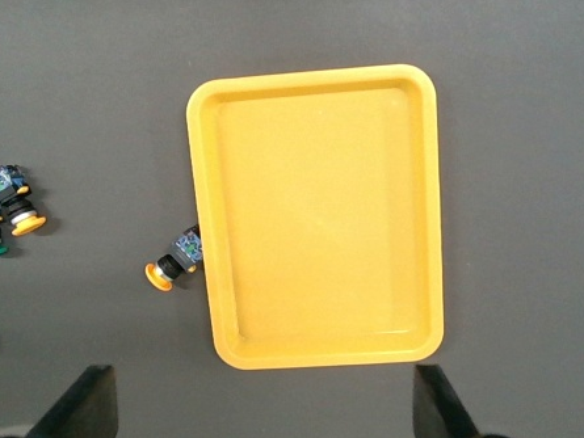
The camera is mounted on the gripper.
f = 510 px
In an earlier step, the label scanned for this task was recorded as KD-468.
Q1. What distance is there between the empty yellow tray at (318, 217) and the surface at (423, 20)?
A1. 24.5 cm

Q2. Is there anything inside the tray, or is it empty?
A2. It is empty.

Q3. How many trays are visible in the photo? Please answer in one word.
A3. One

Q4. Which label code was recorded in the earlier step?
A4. The recorded label code was KD-468.

Q5. How far off is the surface at (240, 316) from whoever took this picture?
A5. 62.4 cm

Q6. The surface at (67, 312) or the surface at (423, 20), which one's closer?
A6. the surface at (423, 20)

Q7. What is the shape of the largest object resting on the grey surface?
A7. It is a rectangle with rounded corners.

